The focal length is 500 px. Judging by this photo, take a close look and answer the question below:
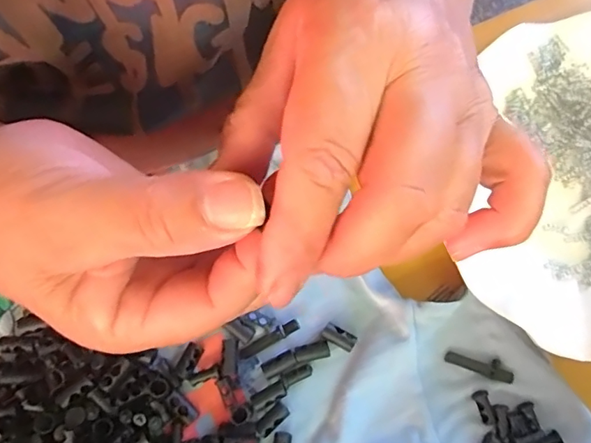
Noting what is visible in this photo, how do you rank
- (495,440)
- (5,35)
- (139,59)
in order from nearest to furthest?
(5,35)
(139,59)
(495,440)

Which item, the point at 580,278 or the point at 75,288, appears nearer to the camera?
the point at 75,288

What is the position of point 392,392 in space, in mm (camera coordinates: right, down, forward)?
(50, 89, 253)

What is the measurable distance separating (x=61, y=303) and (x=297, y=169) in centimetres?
8.6

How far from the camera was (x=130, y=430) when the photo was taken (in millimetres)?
243

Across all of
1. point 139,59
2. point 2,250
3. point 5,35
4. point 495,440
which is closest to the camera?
point 2,250

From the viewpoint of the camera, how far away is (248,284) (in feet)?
0.497

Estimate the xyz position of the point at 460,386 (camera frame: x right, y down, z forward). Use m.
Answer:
(0.087, 0.087, 0.256)

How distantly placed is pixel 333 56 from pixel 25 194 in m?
0.094

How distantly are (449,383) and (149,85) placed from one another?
0.672 ft

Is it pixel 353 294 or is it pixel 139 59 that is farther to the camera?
pixel 353 294

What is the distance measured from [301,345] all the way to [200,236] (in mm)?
139

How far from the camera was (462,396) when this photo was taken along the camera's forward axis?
0.255 metres

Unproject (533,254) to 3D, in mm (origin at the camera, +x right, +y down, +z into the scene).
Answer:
(131, 18, 268)

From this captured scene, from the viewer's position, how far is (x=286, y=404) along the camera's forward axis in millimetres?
255

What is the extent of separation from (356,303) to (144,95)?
5.74 inches

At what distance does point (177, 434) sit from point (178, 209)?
6.28 inches

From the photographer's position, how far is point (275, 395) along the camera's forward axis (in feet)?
0.821

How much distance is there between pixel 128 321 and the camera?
0.508 feet

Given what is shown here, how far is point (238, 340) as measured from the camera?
0.258 meters

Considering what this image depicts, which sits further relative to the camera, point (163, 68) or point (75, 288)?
point (163, 68)

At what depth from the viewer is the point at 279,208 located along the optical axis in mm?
132

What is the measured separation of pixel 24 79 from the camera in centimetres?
21.3
